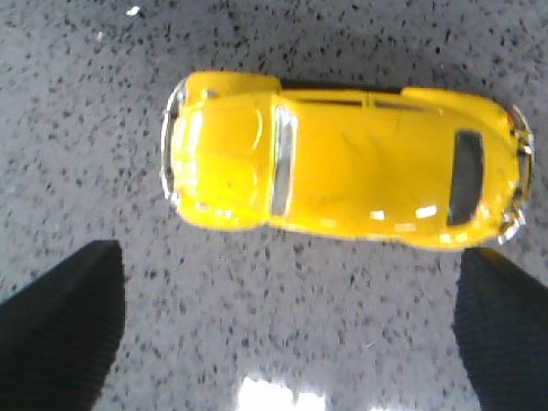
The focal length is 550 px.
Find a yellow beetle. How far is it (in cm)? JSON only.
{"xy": [425, 168], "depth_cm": 14.6}
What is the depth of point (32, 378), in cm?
7.6
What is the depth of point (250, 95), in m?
0.160
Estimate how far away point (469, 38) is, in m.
0.177
